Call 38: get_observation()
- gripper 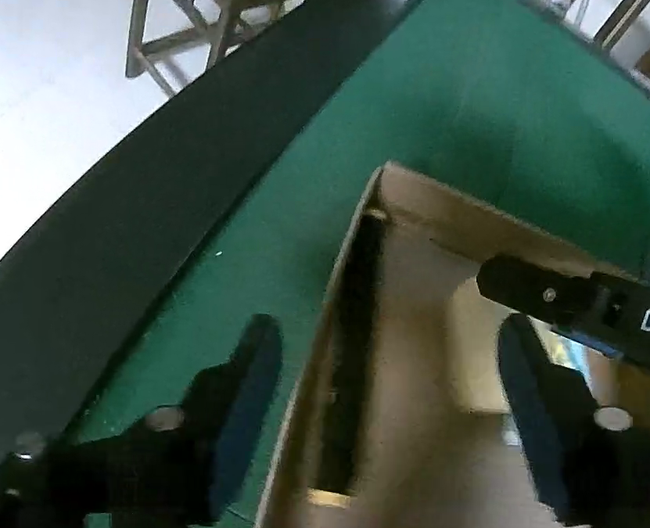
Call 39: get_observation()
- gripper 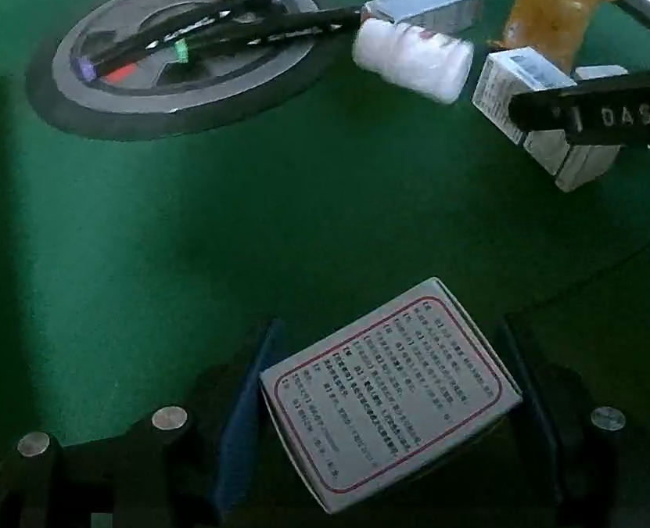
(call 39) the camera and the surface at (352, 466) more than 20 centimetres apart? No.
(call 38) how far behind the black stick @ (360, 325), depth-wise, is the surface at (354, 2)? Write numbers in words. Sixteen centimetres.
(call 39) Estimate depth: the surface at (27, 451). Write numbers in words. Seven centimetres.
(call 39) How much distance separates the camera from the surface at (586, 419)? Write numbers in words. Seven centimetres.
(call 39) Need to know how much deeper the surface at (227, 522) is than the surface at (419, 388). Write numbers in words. Five centimetres.
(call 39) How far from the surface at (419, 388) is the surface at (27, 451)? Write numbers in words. Eight centimetres.
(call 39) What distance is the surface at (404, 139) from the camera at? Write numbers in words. Twenty-three centimetres.
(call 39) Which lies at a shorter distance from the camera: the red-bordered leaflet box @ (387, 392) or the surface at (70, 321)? The red-bordered leaflet box @ (387, 392).
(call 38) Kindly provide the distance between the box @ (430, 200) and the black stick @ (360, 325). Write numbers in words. Seven centimetres.
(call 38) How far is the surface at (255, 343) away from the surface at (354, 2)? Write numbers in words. Thirty-six centimetres.
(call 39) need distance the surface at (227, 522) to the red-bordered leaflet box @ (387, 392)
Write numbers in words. Nine centimetres.
